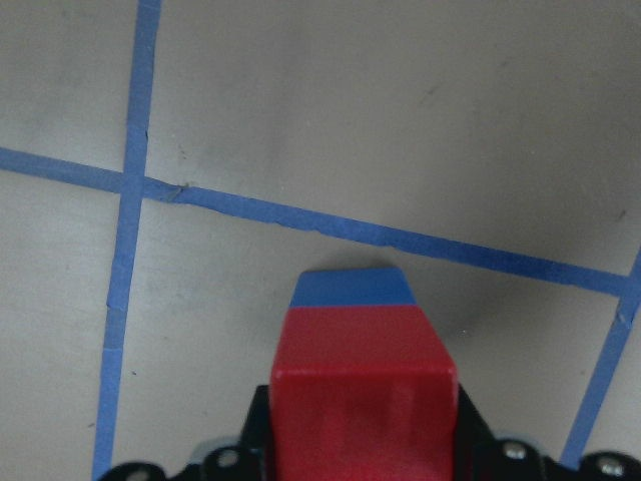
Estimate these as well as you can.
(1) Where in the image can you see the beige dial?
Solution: not in this picture
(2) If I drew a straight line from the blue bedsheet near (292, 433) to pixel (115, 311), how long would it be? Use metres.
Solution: not visible
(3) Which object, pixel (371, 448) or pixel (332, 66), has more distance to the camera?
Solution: pixel (332, 66)
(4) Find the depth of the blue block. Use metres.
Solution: 0.187
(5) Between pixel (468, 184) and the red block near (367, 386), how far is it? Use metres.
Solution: 0.120
